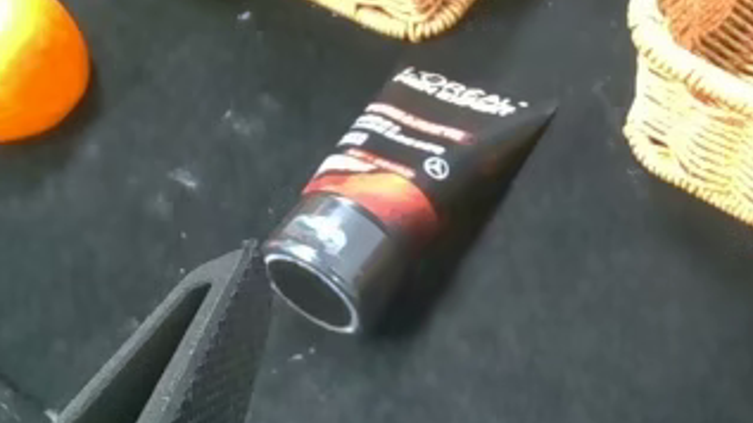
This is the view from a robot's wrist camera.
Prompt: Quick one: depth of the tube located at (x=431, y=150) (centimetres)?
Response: approx. 29.4 cm

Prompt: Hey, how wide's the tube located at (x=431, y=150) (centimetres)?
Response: approx. 5.3 cm

